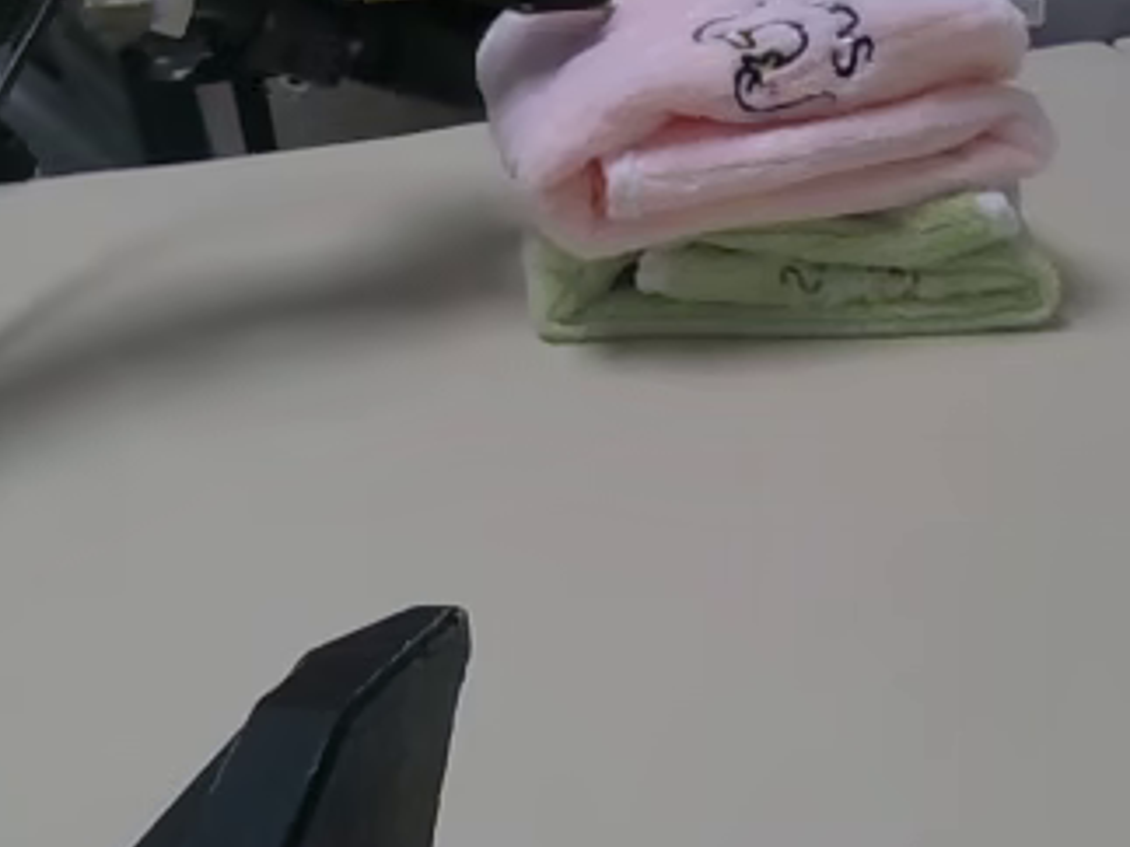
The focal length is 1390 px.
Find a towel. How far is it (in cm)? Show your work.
Position in the image: (743, 96)
Edge pixels: (495, 128), (1026, 36)
Span in pixels = √((1026 − 495)² + (128 − 36)²) = 539 px
Physical span ≈ 16.7 cm
Distance = focal length × physical span ÷ span in pixels = 1390 × 16.7 ÷ 539 = 43.1 cm
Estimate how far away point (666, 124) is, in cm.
42.3
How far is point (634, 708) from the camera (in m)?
0.30
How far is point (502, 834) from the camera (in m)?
0.27
